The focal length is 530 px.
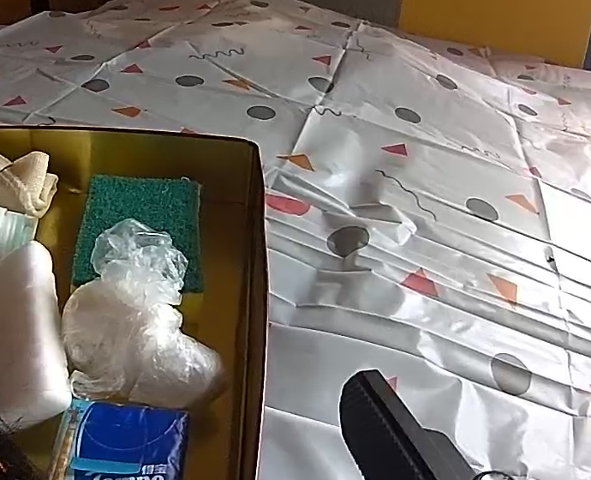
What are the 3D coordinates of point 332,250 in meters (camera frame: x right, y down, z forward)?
(0.025, 0.007, 0.355)

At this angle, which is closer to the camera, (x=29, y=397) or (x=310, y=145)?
(x=29, y=397)

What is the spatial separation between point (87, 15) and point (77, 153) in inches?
22.67

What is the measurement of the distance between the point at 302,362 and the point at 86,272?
12.2 cm

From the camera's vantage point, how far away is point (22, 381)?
18.8 cm

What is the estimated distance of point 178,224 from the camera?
29.5 centimetres

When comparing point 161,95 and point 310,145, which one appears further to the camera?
point 161,95

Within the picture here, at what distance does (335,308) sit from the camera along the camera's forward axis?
1.023ft

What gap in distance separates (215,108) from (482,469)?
15.26 inches

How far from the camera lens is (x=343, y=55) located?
637mm

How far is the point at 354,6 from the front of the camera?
0.968 meters

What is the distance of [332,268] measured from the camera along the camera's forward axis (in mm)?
341

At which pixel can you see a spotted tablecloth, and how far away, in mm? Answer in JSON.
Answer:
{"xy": [496, 229], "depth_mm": 413}

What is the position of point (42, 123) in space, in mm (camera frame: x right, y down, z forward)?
(-225, -107, 429)

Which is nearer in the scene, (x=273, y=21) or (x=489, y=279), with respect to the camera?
(x=489, y=279)

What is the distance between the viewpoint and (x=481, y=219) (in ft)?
1.376

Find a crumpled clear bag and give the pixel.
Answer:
(132, 323)

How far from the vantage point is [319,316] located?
1.001 feet

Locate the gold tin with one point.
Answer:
(252, 315)

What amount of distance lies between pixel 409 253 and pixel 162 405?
21.2cm

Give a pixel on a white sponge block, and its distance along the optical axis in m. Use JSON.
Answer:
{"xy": [12, 336], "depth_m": 0.207}
